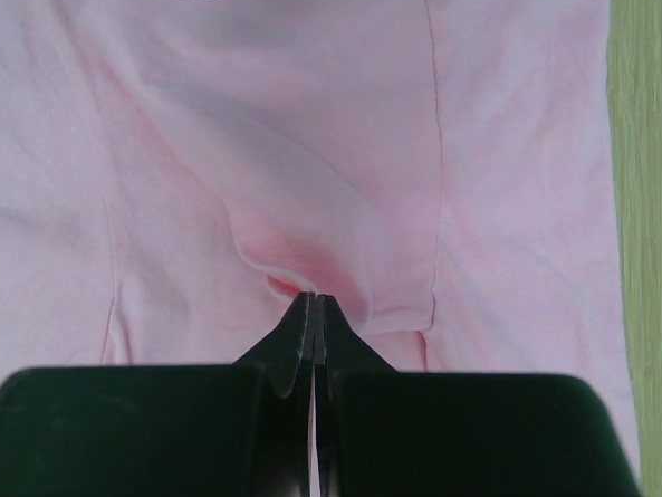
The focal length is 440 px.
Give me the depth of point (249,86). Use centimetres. It's 20.2 cm away.
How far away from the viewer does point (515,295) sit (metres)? The depth is 0.251 m.
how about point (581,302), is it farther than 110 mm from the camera yes
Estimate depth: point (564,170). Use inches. I'd estimate 9.8 in.
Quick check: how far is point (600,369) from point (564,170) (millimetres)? The distance is about 125 mm.
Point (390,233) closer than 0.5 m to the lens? yes
